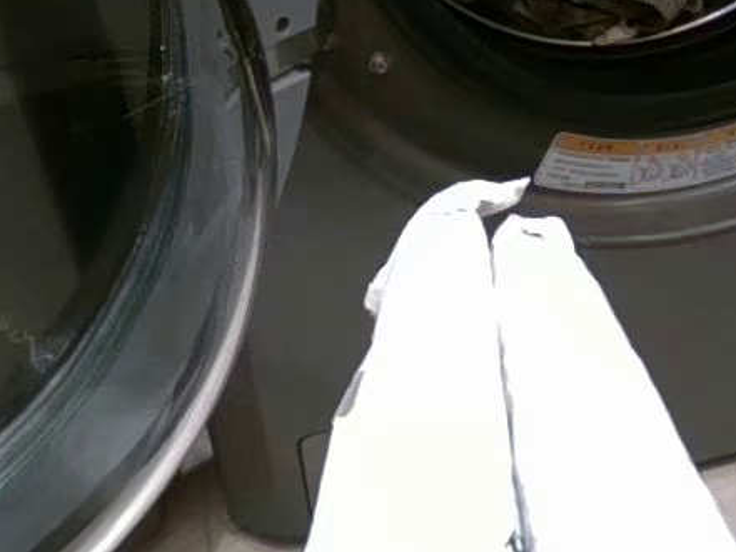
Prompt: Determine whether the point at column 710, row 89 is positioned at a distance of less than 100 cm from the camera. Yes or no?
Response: Yes.

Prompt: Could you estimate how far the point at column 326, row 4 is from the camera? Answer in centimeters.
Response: 58.6 cm.

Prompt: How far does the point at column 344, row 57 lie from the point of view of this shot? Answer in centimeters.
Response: 61.8 cm.

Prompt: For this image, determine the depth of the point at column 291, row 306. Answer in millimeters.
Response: 696 mm.

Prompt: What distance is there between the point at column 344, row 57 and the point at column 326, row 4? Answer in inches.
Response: 1.6 in.

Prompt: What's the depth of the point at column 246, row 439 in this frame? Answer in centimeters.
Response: 79.4 cm.

